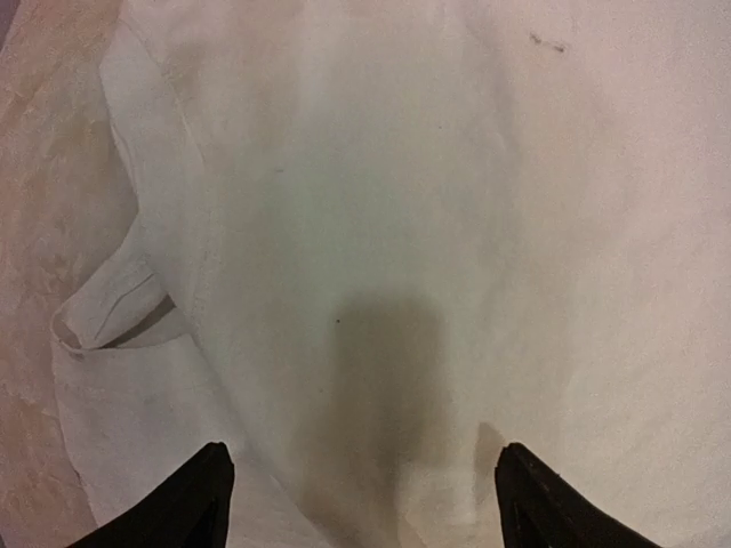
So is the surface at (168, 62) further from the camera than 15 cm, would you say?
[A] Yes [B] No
[B]
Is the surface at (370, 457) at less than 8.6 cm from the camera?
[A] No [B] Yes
[A]
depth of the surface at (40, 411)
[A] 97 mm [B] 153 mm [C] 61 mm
[B]
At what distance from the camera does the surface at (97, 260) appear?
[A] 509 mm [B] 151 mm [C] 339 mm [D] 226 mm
[B]
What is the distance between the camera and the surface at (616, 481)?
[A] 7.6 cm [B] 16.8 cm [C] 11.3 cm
[C]
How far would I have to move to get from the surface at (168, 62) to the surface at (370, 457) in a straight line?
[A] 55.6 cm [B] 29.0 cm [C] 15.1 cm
[C]
